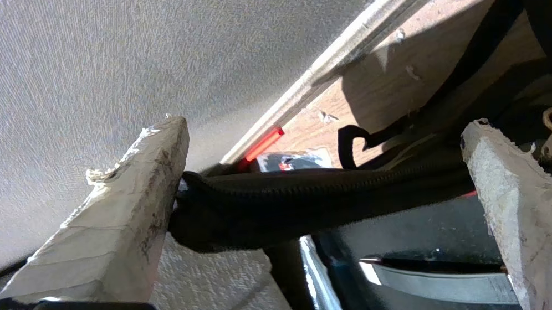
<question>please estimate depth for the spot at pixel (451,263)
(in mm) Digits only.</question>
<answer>274</answer>
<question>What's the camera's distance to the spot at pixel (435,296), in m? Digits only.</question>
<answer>0.291</answer>
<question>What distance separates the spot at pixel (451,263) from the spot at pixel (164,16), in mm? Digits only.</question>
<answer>265</answer>
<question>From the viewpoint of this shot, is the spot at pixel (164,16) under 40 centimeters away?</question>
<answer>Yes.</answer>
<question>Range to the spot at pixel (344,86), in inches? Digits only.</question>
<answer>19.1</answer>
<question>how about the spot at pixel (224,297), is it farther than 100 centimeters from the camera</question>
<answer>No.</answer>
